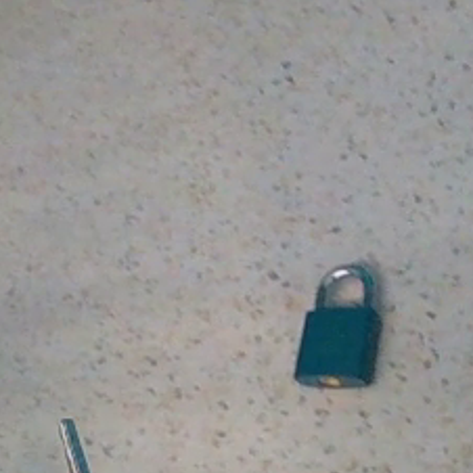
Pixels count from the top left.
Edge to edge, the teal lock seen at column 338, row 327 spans 2.4 centimeters.
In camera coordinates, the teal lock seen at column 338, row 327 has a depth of 26.4 centimeters.
